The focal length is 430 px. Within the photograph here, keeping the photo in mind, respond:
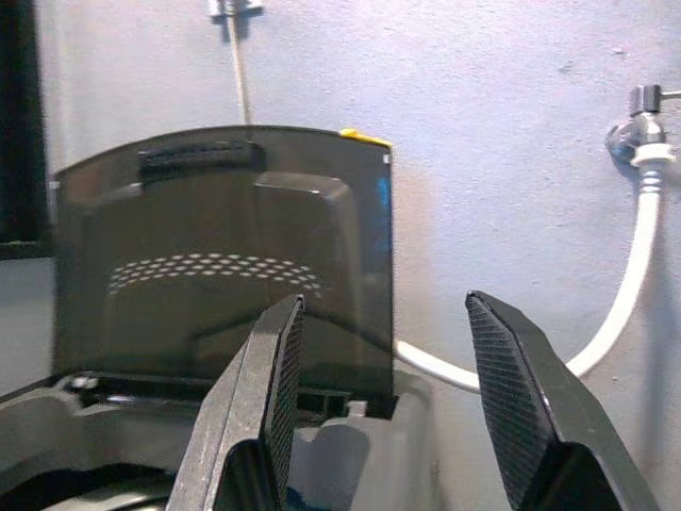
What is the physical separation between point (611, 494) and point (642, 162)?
488mm

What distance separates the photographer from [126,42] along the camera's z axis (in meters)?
0.713

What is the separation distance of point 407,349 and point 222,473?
352mm

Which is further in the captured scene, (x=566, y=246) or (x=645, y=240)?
(x=566, y=246)

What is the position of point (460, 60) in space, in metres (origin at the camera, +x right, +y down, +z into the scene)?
(0.153, -0.242, 0.548)

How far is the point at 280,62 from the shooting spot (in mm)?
616

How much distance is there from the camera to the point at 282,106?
0.609 m

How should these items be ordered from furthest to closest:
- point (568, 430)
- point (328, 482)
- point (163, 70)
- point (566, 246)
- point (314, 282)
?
point (163, 70) → point (566, 246) → point (314, 282) → point (328, 482) → point (568, 430)

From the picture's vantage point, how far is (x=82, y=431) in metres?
0.470

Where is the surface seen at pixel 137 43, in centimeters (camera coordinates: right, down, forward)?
(-33.2, -33.9, 70.3)

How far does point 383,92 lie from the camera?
1.881ft

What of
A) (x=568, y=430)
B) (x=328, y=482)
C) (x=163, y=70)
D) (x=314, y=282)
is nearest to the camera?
(x=568, y=430)

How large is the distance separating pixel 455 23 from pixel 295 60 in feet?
0.725

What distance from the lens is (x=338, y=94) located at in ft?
1.934

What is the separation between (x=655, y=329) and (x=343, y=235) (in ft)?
1.220

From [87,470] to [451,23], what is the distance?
0.683 metres

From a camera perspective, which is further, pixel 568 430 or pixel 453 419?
pixel 453 419

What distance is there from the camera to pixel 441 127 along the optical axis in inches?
21.69

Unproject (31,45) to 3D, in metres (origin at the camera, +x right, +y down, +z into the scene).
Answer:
(-0.563, -0.373, 0.785)

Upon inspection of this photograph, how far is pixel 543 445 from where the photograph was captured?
68 mm

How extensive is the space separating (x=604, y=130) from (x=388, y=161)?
0.909ft

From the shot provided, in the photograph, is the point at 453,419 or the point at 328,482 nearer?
the point at 328,482

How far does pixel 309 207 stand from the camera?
1.422 ft
